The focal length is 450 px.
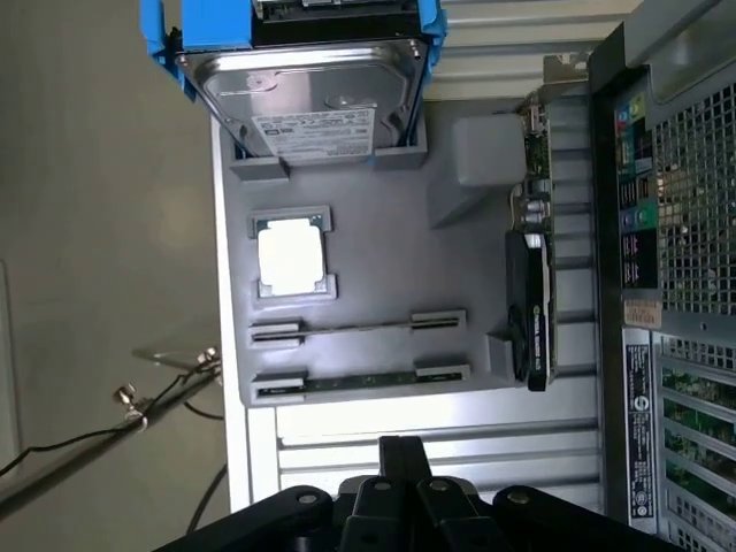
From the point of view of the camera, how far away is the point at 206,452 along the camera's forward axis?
3.865ft

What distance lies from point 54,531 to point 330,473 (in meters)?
1.296

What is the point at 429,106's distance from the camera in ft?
1.064

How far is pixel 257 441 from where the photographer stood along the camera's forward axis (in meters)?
0.324

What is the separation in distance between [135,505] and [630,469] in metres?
1.268

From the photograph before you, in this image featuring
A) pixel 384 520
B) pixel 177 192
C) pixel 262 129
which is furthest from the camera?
pixel 177 192

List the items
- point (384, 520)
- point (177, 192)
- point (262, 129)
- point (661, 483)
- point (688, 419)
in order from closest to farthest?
point (384, 520) → point (262, 129) → point (688, 419) → point (661, 483) → point (177, 192)

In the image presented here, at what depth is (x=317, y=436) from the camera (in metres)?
0.327

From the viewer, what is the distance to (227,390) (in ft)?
1.056

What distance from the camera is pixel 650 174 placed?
27.6 centimetres

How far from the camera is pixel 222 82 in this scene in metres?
0.187

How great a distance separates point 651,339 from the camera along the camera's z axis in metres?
0.309

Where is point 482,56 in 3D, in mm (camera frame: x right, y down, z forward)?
(85, -165, 331)

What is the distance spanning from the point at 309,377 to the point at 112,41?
1.305 metres

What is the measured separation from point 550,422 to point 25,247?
1.373 m

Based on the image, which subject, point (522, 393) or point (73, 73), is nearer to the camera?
point (522, 393)

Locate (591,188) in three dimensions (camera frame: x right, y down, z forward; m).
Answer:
(0.163, -0.068, 0.327)

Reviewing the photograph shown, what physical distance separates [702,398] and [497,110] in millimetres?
226

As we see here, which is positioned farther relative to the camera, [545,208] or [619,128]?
[619,128]

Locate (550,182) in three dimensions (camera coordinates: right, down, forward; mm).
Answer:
(96, -52, 236)

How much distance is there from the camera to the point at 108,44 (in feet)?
3.946

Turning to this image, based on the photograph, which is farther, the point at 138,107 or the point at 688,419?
the point at 138,107

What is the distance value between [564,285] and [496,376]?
0.085m
